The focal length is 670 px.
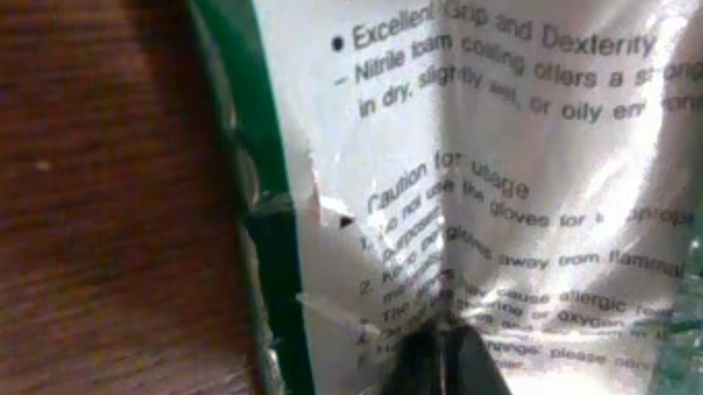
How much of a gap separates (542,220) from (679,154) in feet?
0.057

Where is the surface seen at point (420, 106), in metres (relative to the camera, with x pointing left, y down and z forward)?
(-0.008, -0.010, 0.073)

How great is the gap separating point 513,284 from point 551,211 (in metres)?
0.014

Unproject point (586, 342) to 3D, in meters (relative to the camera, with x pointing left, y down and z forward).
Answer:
(-0.033, 0.020, 0.093)

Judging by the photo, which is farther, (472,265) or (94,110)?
(472,265)

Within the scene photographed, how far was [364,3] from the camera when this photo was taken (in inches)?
2.48

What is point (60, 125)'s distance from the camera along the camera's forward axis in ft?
0.215

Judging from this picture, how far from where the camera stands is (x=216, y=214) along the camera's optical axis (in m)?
0.076

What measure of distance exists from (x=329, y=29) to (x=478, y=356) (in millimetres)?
46

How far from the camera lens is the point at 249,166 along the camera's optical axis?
0.069m

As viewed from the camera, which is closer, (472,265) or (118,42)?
(118,42)

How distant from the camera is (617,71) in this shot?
0.065 m

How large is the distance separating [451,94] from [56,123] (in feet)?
0.129

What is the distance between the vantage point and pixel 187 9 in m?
0.064

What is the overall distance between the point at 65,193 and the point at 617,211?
59mm

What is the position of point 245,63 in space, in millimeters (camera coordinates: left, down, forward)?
(9, -12, 62)

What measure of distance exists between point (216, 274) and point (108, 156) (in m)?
0.019

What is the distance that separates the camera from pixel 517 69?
0.068 meters

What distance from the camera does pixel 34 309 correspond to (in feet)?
0.238

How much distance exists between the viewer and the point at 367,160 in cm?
7.3
